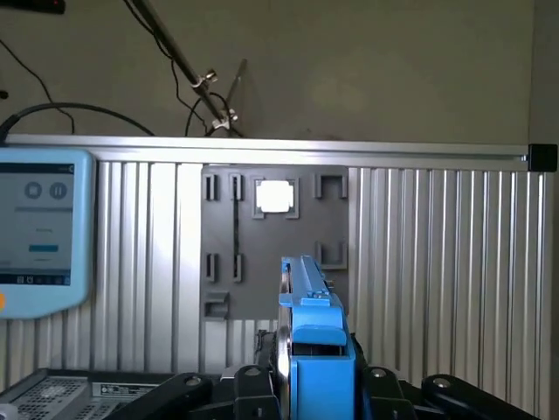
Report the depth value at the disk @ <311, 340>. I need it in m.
0.102 m
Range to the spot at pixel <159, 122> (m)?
1.341 m
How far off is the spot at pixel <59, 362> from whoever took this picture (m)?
0.487 m
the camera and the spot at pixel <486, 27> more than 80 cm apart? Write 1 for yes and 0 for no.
1
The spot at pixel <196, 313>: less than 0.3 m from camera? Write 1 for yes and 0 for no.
0
